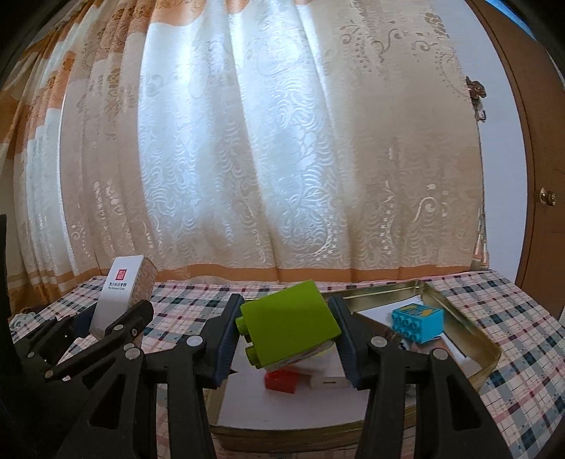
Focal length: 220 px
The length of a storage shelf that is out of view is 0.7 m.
From this vantage point, how far off is the red block at column 280, row 381? A rough figure will do.

18cm

Is the spot at column 310, row 327 or the spot at column 306, row 77 the nearer one?

the spot at column 310, row 327

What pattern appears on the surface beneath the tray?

The surface has a checked pattern of intersecting coloured lines.

For this photo, is the spot at column 155, row 249 or the green block at column 289, row 325 closer to the camera?

the green block at column 289, row 325

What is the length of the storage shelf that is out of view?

The storage shelf is 0.7 m long.

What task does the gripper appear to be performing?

Moving a green object at the tray

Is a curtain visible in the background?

Yes, a curtain hangs in the background.

